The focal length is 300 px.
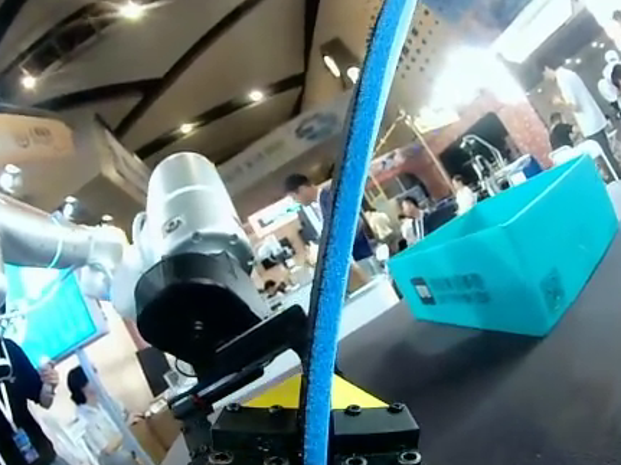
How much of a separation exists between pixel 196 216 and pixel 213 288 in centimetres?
11.7

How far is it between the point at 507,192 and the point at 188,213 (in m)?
0.609

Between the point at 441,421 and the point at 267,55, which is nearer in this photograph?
the point at 441,421

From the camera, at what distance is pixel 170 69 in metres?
4.788

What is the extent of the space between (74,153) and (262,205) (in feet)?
14.252

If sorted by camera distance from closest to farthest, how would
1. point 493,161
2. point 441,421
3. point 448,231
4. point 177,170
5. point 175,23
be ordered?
point 441,421 → point 177,170 → point 448,231 → point 175,23 → point 493,161

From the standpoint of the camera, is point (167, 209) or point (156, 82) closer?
point (167, 209)

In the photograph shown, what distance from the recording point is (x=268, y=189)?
6.995 metres

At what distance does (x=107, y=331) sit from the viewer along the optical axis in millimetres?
1162

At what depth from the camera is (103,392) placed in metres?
1.067

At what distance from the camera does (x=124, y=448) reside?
49.94 inches

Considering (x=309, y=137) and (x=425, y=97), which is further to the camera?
(x=309, y=137)

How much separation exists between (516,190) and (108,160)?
594.4 cm

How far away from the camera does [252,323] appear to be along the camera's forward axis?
0.650 feet

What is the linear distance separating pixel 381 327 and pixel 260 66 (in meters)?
6.546

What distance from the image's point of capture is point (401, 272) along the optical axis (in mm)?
565

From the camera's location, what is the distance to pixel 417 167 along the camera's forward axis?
6214 mm

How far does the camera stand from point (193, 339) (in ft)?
0.581

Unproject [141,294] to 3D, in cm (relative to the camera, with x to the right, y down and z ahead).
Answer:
(-9.9, 3.4, 15.5)

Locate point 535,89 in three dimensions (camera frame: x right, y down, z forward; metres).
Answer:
(4.125, -2.820, 4.051)

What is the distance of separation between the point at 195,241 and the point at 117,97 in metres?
6.221

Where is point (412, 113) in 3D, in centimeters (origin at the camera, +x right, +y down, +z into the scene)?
(220.3, -266.6, 603.3)

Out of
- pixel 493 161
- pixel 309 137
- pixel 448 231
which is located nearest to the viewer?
pixel 448 231
